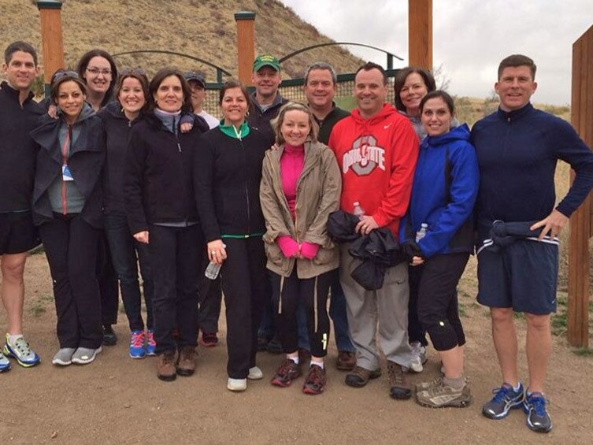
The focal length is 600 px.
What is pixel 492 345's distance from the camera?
4.83 m

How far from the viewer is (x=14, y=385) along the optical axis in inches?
150

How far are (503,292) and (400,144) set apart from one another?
1039mm

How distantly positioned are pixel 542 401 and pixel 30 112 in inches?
146

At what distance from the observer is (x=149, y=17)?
1149 inches

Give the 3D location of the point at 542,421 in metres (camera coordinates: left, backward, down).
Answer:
(-1.36, -3.38, 1.10)

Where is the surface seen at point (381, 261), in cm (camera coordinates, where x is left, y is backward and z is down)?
(-50, -355, 23)

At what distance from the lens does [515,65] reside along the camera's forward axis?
11.1ft

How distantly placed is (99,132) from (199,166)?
0.89 meters

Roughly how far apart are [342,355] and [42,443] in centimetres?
200

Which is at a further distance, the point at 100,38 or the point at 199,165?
the point at 100,38

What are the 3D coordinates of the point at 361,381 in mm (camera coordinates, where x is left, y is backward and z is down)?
(-419, -3871, 1024)

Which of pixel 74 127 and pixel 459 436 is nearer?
pixel 459 436

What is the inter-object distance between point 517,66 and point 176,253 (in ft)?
7.77

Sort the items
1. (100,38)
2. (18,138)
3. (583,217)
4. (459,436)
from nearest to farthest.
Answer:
1. (459,436)
2. (18,138)
3. (583,217)
4. (100,38)

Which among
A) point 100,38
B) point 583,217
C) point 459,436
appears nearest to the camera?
point 459,436

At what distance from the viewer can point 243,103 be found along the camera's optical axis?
3745 millimetres

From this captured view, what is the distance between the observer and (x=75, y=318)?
425 centimetres

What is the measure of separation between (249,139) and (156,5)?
98.7 ft

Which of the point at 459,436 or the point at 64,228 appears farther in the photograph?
the point at 64,228

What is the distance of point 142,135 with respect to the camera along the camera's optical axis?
3.79 m

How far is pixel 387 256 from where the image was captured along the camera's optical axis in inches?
139

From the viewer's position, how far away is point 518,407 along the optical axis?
3.62 metres
